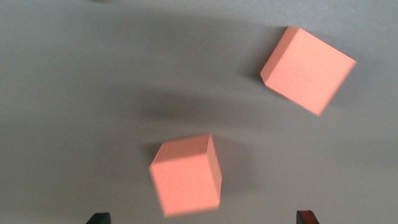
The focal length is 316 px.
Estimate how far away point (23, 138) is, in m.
0.380
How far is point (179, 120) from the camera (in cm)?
36.5
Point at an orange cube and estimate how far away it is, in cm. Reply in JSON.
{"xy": [185, 174], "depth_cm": 31.6}
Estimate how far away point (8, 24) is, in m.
0.345
